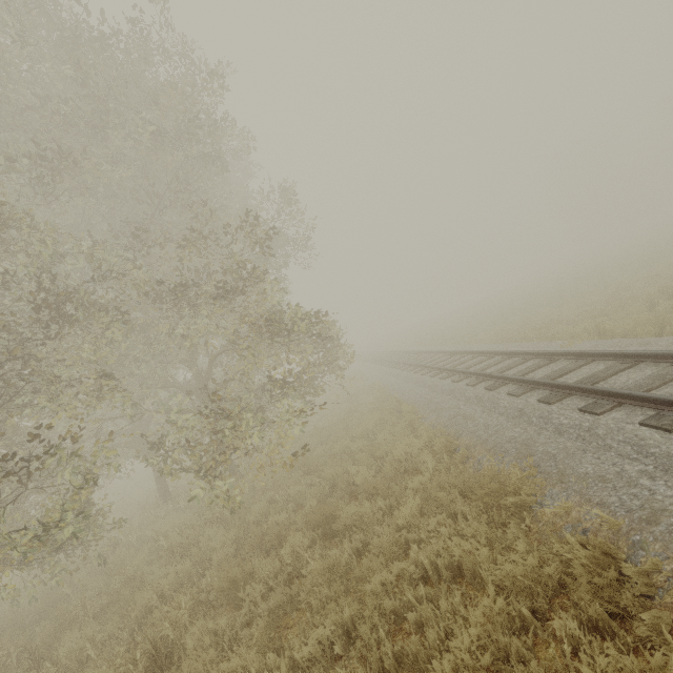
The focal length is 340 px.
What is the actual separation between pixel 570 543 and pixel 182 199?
11.4 metres

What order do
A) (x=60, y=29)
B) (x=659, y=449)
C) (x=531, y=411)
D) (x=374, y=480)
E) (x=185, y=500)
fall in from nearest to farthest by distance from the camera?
(x=659, y=449) < (x=531, y=411) < (x=374, y=480) < (x=60, y=29) < (x=185, y=500)

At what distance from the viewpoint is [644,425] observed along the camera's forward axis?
15.1ft

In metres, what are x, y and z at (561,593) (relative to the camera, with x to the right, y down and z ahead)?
(2.41, 2.76, 3.61)

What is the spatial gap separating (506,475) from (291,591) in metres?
3.78

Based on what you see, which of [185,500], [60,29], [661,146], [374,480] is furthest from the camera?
[661,146]

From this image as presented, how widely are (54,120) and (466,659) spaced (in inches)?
479

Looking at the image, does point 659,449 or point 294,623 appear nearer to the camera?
point 659,449

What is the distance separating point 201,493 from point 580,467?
6.41 m

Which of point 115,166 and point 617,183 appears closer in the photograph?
point 115,166

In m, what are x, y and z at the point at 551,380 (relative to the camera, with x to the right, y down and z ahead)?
(4.82, 0.98, 7.54)

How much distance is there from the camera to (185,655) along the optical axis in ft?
15.1

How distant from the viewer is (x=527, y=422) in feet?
21.2

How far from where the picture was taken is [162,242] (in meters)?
8.30

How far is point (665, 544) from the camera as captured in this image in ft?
10.3

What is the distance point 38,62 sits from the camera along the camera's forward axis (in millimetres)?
8781

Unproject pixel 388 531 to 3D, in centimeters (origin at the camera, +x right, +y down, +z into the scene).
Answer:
(84, 316, 545)

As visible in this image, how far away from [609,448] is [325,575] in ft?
14.3

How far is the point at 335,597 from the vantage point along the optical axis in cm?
456

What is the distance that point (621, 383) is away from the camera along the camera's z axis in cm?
608

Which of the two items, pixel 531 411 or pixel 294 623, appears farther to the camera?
pixel 531 411

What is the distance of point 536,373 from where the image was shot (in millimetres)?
8453

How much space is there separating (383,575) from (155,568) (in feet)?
20.6
